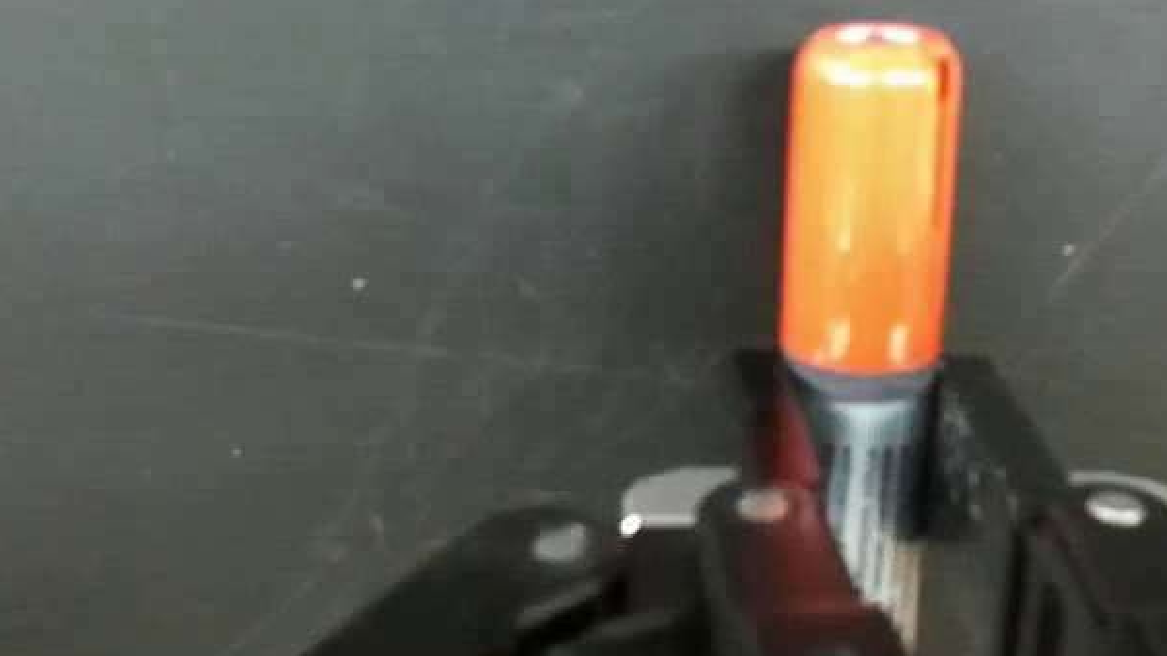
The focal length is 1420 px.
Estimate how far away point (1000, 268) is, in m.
0.182
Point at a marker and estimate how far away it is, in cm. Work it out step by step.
Location: (874, 70)
Edge pixels: (780, 324), (941, 335)
Apparent span = √((941 − 780)² + (335 − 324)²) = 161 px
Physical span ≈ 1.8 cm
Depth = focal length × physical span / apparent span = 1420 × 1.8 / 161 = 15.9 cm
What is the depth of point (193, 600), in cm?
19.3
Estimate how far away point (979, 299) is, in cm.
18.4
